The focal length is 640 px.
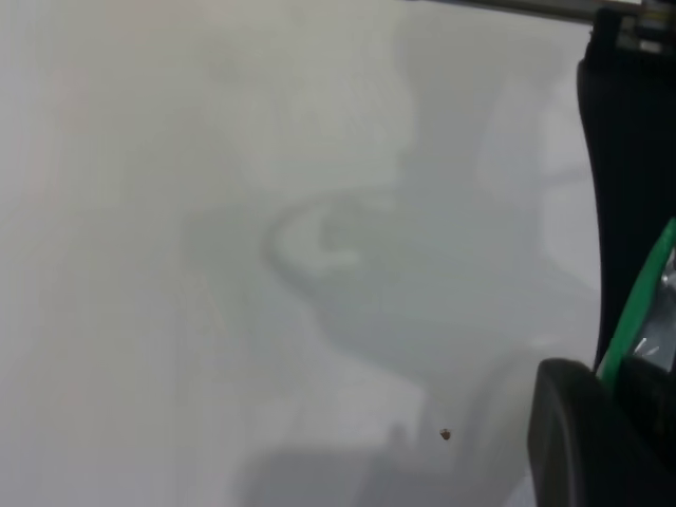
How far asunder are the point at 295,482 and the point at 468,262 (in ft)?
0.426

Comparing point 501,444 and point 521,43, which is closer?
point 501,444

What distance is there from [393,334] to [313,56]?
15.9cm

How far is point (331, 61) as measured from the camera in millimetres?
353

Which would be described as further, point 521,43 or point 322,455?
point 521,43

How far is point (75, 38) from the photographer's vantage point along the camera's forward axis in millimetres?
353

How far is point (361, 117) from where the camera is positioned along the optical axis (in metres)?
0.340

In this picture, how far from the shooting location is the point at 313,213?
0.322 m

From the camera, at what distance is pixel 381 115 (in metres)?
0.342

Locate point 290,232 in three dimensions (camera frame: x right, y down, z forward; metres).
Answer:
(-0.027, -0.014, 0.318)

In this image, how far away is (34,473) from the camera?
276 mm

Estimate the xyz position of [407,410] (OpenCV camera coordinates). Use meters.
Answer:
(0.028, 0.067, 0.291)

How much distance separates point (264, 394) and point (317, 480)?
0.143ft

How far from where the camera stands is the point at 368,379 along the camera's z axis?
295mm

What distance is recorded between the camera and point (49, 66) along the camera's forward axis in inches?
13.64

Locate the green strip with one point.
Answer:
(640, 307)

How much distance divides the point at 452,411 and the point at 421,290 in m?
0.058

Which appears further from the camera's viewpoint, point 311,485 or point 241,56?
point 241,56
